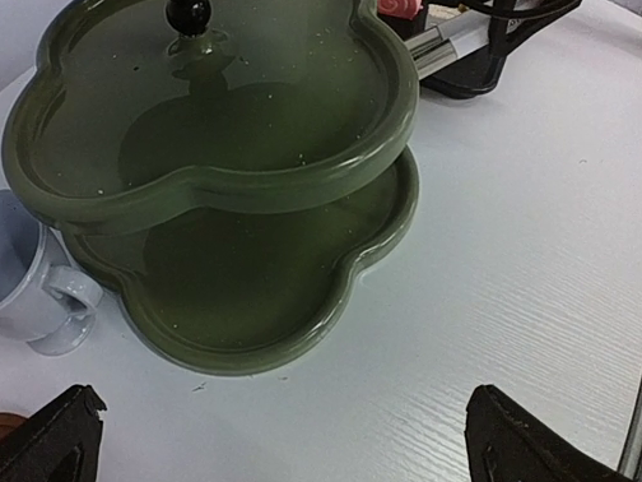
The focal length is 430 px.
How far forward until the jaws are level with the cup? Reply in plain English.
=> Approx. 14.1 centimeters.
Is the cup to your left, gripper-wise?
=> yep
